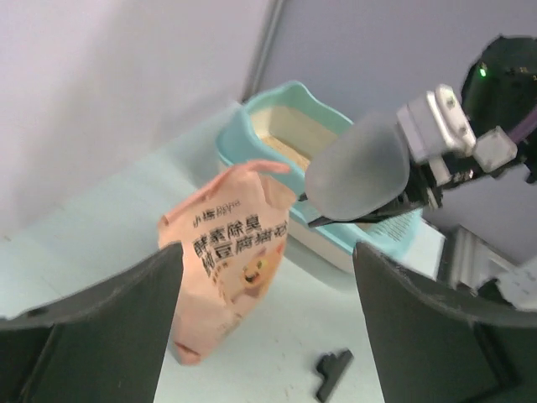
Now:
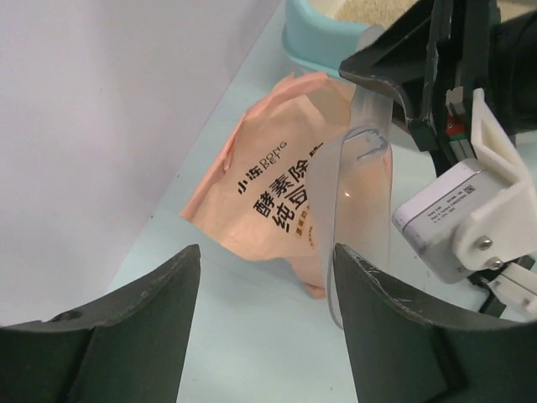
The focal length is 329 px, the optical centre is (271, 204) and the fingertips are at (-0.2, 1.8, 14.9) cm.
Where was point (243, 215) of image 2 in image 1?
[186, 245]
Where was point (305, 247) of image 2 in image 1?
[216, 296]
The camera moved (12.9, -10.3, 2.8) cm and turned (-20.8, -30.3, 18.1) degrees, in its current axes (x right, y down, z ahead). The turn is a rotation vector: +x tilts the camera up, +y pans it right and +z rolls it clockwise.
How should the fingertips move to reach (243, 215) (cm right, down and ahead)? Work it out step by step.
Match in image 1: (186, 245)
Lens distortion: small
Corrected for the turn = (186, 245) rotated by (20.8, 30.3, -18.1) degrees = (361, 119)
Parallax in x = 361 − 243 = 118 px
Pixels from centre = 361 − 271 = 90 px
Depth = (focal length × move right − pixels from centre × move ahead) ÷ parallax = (329 × 12.9 − 90 × 2.8) ÷ 118 = (4244.1 − 252) ÷ 118 = 3992.1 ÷ 118 = 33.8 cm
Right of the camera = (x − centre x) × depth ÷ focal length = (243 − 271) × 33.8 ÷ 329 = -2.9 cm
Down from the camera = (y − centre y) × depth ÷ focal length = (215 − 204) × 33.8 ÷ 329 = 1.1 cm
Offset = (right, down, depth) − fingertips = (-2.9, 1.1, 33.8) − (-0.2, 1.8, 14.9) = (-2.7, -0.7, 18.9) cm
Would closing now pinch that exact spot? no
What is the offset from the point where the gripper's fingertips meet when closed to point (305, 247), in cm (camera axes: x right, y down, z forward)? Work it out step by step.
Match in image 1: (216, 296)
Lens distortion: small
Corrected for the turn = (216, 296) rotated by (20.8, 30.3, -18.1) degrees = (408, 159)
Parallax in x = 408 − 305 = 103 px
Pixels from centre = 408 − 271 = 137 px
Depth = (focal length × move right − pixels from centre × move ahead) ÷ parallax = (329 × 12.9 − 137 × 2.8) ÷ 103 = (4244.1 − 383.6) ÷ 103 = 3860.5 ÷ 103 = 37.5 cm
Right of the camera = (x − centre x) × depth ÷ focal length = (305 − 271) × 37.5 ÷ 329 = 3.9 cm
Down from the camera = (y − centre y) × depth ÷ focal length = (247 − 204) × 37.5 ÷ 329 = 4.9 cm
Offset = (right, down, depth) − fingertips = (3.9, 4.9, 37.5) − (-0.2, 1.8, 14.9) = (4.1, 3.1, 22.6) cm
Would closing now pinch that exact spot? no
